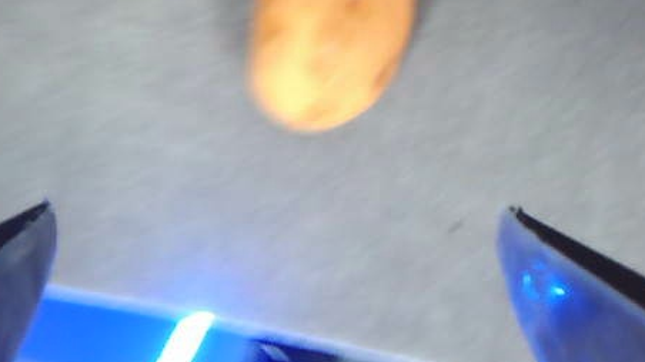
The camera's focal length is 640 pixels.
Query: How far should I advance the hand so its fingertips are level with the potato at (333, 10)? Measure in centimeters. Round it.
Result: 13 centimeters.
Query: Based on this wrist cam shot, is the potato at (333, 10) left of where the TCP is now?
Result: No.
